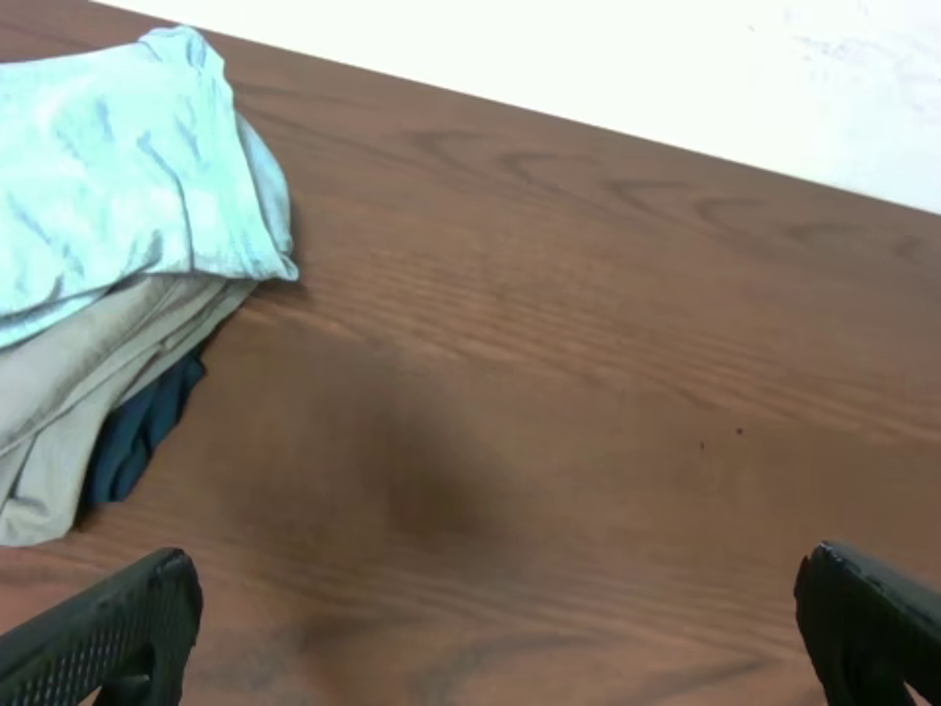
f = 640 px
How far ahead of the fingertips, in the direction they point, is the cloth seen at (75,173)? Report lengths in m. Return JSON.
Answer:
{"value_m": 0.257}
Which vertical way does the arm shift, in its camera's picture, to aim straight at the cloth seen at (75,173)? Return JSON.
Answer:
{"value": "up"}
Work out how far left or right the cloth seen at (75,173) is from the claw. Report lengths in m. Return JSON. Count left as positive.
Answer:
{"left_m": 0.217}
